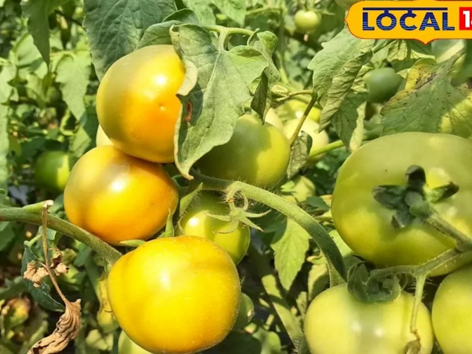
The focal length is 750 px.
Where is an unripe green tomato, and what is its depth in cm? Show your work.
Pixel: (215, 226)
Edge pixels: (189, 205), (247, 250)
Apparent span = sqrt((247 - 189)**2 + (250 - 205)**2) = 73 px
True span ~ 4.0 cm
Distance from the camera = focal length * true span / apparent span = 750 * 4.0 / 73 = 41.1 cm
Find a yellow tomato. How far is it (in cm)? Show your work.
Pixel: (143, 103)
Edge pixels: (137, 156), (147, 46)
Apparent span = sqrt((147 - 137)**2 + (156 - 46)**2) = 110 px
True span ~ 5.3 cm
Distance from the camera = focal length * true span / apparent span = 750 * 5.3 / 110 = 36.1 cm
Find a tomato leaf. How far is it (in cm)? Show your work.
Pixel: (212, 92)
Edge pixels: (188, 172), (220, 50)
Apparent span = sqrt((220 - 188)**2 + (172 - 50)**2) = 126 px
True span ~ 5.9 cm
Distance from the camera = focal length * true span / apparent span = 750 * 5.9 / 126 = 35.1 cm
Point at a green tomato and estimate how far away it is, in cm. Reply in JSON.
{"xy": [439, 170], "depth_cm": 35.4}
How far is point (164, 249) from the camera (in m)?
0.356
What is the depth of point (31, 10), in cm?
48.7
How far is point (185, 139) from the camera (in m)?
0.341
